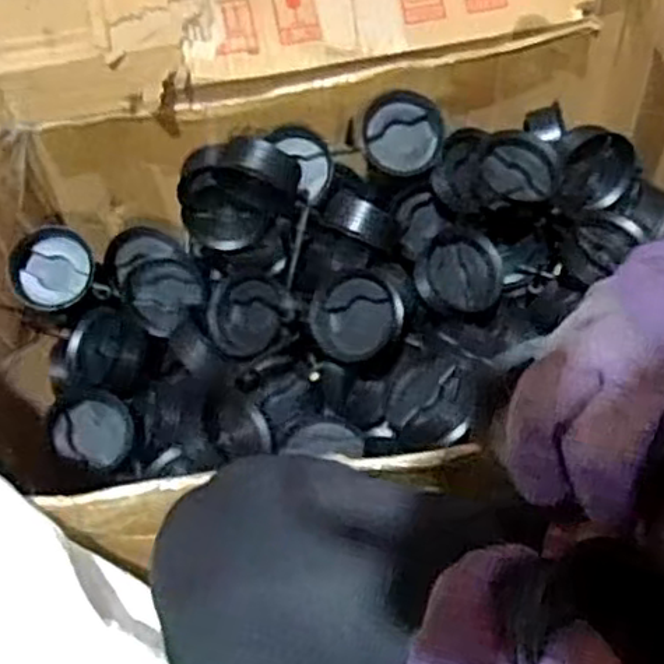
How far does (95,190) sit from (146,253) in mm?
76

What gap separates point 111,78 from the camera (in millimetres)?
745

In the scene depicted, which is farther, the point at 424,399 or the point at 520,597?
the point at 424,399

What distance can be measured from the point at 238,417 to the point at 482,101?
0.370m

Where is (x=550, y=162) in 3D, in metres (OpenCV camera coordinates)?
(0.190, -0.148, 0.779)

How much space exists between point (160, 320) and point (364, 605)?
0.499m

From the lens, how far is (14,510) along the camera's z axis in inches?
18.01

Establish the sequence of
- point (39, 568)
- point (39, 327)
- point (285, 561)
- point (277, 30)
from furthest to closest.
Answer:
point (39, 327) > point (277, 30) > point (39, 568) > point (285, 561)

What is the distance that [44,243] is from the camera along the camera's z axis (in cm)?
79.5

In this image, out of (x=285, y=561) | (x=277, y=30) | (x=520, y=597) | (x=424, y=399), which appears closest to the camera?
(x=520, y=597)

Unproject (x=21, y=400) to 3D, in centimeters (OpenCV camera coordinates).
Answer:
(-28.1, 6.2, 80.0)

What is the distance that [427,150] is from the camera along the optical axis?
79.5 centimetres

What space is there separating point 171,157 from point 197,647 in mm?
532

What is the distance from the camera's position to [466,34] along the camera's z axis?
0.771m

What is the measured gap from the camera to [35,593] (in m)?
0.453

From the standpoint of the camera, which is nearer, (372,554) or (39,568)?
(372,554)

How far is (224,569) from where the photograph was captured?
368 millimetres

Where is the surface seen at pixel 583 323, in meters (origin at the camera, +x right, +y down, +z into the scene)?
(0.082, -0.003, 0.292)

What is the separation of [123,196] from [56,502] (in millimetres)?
446

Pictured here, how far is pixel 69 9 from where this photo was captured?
2.443 ft

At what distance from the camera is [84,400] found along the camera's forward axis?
2.510ft

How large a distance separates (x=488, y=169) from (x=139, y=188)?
0.328 meters

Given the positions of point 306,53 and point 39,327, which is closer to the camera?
point 306,53
